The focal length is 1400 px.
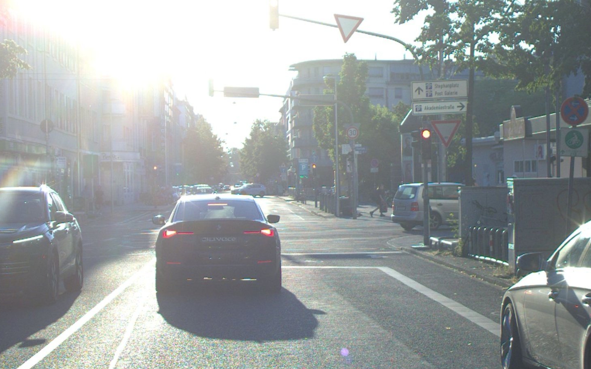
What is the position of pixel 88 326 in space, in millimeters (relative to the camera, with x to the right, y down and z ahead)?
(-2317, 1584, 15619)

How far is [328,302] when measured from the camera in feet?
61.7

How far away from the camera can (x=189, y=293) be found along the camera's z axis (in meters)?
20.3

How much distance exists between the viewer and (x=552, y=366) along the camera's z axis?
1033 centimetres

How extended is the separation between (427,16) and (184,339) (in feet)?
63.3

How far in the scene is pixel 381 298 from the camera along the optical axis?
64.8ft

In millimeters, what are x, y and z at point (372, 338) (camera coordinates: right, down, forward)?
(789, 1570, 14321)

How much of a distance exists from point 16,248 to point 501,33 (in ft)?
51.1

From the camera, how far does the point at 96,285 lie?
73.6 feet

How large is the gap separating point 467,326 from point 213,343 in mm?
3492

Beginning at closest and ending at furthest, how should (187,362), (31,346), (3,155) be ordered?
(187,362)
(31,346)
(3,155)

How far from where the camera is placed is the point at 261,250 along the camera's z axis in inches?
784

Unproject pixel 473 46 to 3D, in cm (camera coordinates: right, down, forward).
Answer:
(388, -299, 3056)

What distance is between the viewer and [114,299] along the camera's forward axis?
769 inches

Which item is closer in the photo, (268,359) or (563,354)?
(563,354)

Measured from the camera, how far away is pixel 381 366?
12.2 metres

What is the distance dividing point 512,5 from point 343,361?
1962 cm

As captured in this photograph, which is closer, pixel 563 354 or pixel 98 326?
pixel 563 354

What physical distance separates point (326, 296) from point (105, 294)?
3.29m

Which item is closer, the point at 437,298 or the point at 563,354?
the point at 563,354

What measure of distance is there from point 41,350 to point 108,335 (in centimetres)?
145

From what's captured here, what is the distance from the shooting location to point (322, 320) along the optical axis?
16265 mm

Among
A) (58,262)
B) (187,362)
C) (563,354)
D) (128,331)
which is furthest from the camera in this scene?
(58,262)
